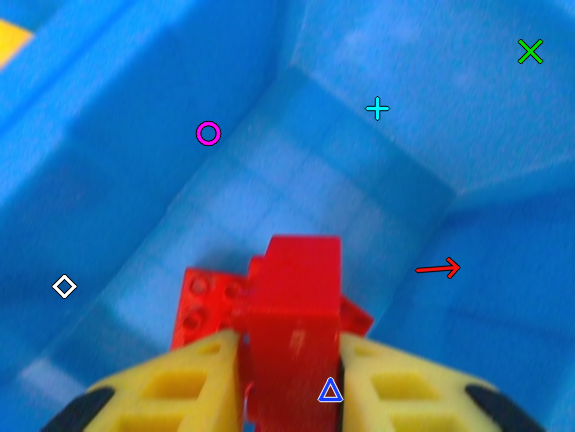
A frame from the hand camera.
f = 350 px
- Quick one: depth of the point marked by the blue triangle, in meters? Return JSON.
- {"estimate_m": 0.076}
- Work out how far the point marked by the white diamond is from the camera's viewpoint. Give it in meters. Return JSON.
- {"estimate_m": 0.134}
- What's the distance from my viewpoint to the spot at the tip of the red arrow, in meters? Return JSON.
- {"estimate_m": 0.162}
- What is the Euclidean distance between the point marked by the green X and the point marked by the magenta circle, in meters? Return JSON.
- {"estimate_m": 0.128}
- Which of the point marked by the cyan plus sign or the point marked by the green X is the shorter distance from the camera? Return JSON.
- {"estimate": "point marked by the green X"}
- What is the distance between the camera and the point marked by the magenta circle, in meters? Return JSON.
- {"estimate_m": 0.163}
